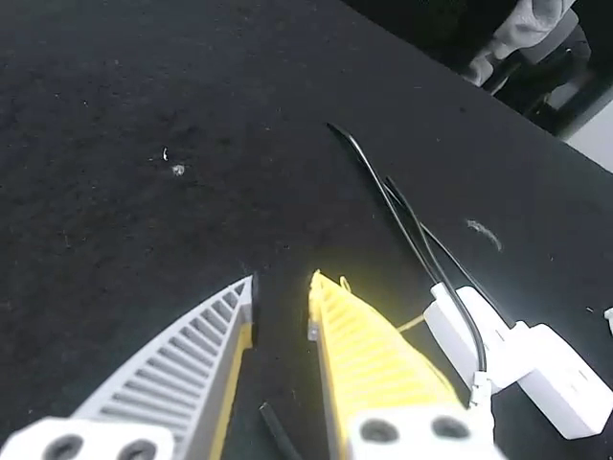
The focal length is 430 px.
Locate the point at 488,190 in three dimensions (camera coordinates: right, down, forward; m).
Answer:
(0.132, -0.023, 0.299)

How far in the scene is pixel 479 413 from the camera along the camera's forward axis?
7.04 inches

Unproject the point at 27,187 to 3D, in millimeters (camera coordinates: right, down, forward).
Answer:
(-117, -16, 191)

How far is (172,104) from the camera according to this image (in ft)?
0.807

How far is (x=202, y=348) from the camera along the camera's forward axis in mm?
88

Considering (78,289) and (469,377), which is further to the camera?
(469,377)

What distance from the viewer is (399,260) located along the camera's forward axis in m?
0.237

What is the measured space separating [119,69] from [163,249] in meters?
0.119

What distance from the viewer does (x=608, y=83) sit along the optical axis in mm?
737

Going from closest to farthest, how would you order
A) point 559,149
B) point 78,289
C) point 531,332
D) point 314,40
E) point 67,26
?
1. point 78,289
2. point 531,332
3. point 67,26
4. point 314,40
5. point 559,149

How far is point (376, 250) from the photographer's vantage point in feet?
0.773

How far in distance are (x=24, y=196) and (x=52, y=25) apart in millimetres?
123

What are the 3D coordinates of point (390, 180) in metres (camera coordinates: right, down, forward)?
(0.059, -0.027, 0.268)

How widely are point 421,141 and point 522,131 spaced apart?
11.2 centimetres

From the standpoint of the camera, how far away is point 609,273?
291 mm

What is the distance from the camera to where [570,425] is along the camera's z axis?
20.2 centimetres

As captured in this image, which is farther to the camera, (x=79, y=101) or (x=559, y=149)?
(x=559, y=149)

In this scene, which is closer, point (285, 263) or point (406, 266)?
point (285, 263)

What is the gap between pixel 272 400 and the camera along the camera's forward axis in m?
0.176

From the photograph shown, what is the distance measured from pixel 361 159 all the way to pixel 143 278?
0.148m

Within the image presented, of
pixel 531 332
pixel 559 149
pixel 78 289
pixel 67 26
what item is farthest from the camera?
pixel 559 149

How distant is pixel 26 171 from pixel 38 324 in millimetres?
73

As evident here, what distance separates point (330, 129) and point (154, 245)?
138 mm
